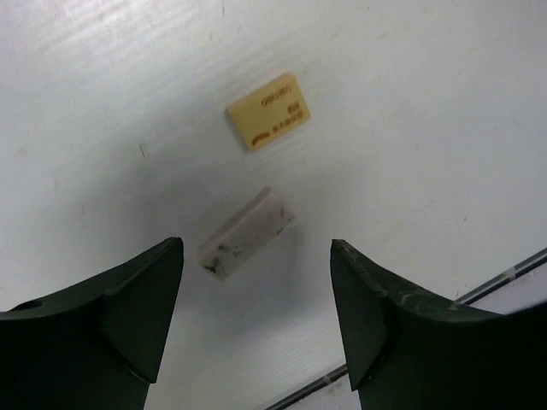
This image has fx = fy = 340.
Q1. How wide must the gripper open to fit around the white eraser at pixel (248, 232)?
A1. 2.2 cm

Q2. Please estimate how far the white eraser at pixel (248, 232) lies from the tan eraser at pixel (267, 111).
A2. 6.0 cm

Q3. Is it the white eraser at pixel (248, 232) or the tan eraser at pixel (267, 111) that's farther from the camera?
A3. the white eraser

